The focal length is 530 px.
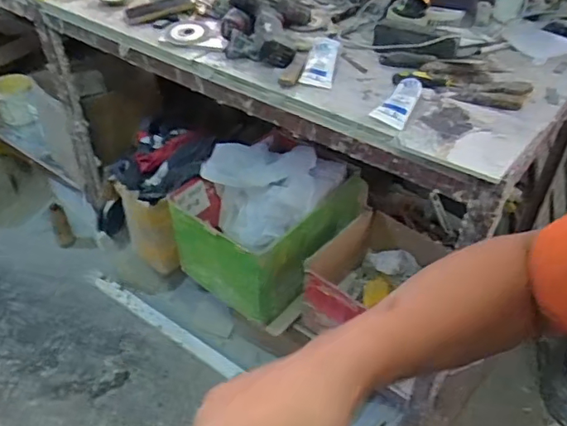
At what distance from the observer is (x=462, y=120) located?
887 millimetres

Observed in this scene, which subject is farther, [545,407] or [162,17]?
[545,407]

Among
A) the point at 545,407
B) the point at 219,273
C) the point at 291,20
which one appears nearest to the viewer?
the point at 291,20

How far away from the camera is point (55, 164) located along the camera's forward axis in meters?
2.007

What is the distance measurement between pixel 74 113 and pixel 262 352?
97.0 cm

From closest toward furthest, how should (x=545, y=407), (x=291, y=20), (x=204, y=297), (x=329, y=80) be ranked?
(x=329, y=80) → (x=291, y=20) → (x=545, y=407) → (x=204, y=297)

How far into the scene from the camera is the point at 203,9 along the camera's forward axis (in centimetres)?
131.1

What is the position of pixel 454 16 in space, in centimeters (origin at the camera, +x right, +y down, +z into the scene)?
(38.1, -43.7, 117.6)

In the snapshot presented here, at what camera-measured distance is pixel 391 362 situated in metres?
0.347

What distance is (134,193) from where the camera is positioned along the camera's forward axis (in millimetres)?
1507

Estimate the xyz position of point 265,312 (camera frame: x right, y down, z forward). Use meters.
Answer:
(-0.047, 0.256, 1.361)

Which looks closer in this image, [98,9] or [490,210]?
[490,210]

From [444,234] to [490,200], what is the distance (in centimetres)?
84.4

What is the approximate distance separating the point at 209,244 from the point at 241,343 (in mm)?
581

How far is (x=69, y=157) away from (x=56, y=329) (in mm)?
603

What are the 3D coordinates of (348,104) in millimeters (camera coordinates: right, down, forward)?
(117, -195, 957)

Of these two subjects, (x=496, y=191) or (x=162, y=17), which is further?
(x=162, y=17)

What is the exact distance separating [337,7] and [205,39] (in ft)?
1.173

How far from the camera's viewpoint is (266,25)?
3.532 ft

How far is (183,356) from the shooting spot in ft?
5.777

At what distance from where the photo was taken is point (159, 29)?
3.968ft

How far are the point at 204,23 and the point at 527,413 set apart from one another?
4.736 feet

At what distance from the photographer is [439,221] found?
5.259 feet
